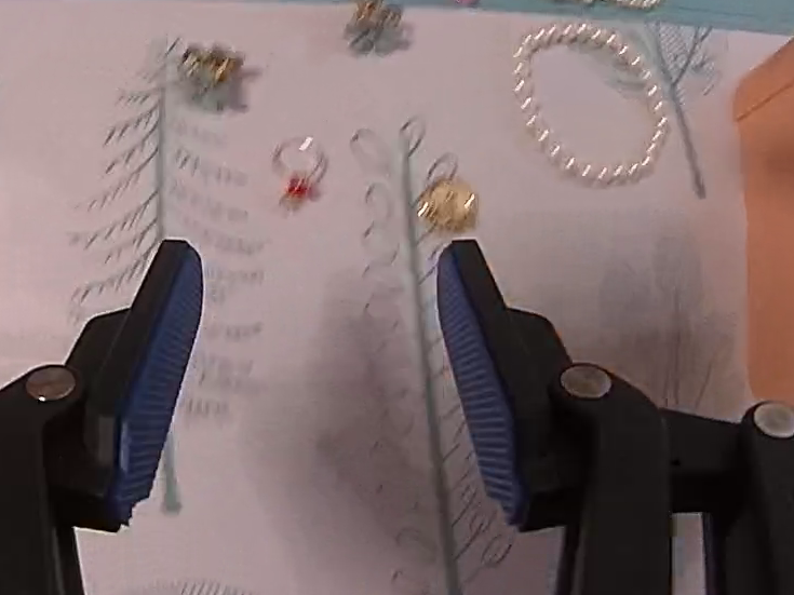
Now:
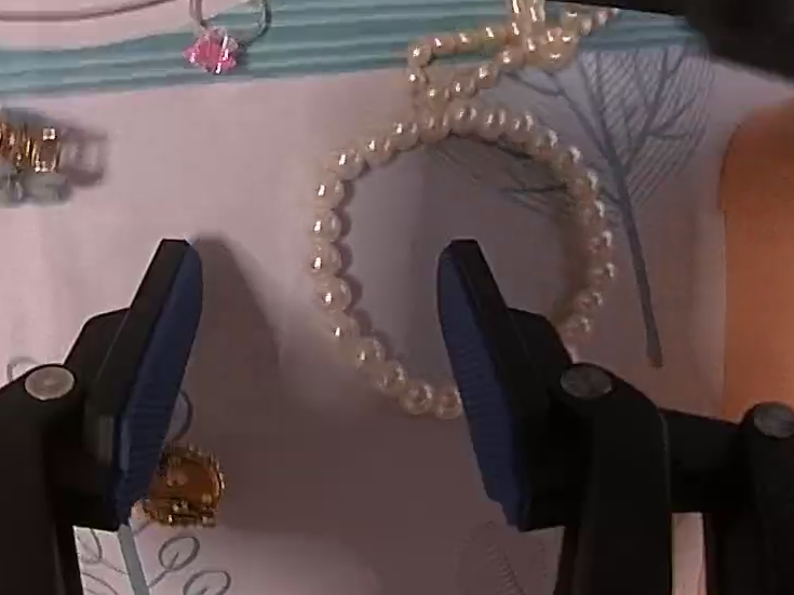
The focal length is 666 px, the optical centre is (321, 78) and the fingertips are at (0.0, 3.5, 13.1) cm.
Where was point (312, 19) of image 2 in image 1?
out of view
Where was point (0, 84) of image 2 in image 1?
out of view
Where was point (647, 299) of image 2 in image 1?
[692, 156]
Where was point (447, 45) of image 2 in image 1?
[579, 7]
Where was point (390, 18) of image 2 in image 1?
out of view
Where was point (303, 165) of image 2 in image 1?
[510, 55]
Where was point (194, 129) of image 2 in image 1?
[457, 29]
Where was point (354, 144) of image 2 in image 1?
[535, 47]
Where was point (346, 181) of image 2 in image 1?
[531, 65]
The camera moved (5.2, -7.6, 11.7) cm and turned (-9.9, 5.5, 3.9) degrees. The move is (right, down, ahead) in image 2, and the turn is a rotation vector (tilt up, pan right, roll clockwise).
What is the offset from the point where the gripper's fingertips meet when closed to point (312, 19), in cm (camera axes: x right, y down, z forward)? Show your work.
Match in image 1: out of view, so can't triangulate
Depth ≈ 14.8 cm
Right of the camera = (x - centre x) · depth / focal length = (312 - 321) · 14.8 / 666 = -0.2 cm
Down from the camera = (y - centre y) · depth / focal length = (19 - 78) · 14.8 / 666 = -1.3 cm
Offset = (right, down, depth) - fingertips = (-0.2, -1.3, 14.8) - (0.0, 3.5, 13.1) = (-0.2, -4.8, 1.7) cm
Would the fingertips close on that exact spot? no
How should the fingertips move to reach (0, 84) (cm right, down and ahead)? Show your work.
Match in image 1: out of view, so can't triangulate
Depth ≈ 12.9 cm
Right of the camera ≈ -6.8 cm
Down from the camera ≈ 0.1 cm
Offset = (right, down, depth) - fingertips = (-6.8, 0.1, 12.9) - (0.0, 3.5, 13.1) = (-6.8, -3.4, -0.2) cm
Would the fingertips close on that exact spot? no
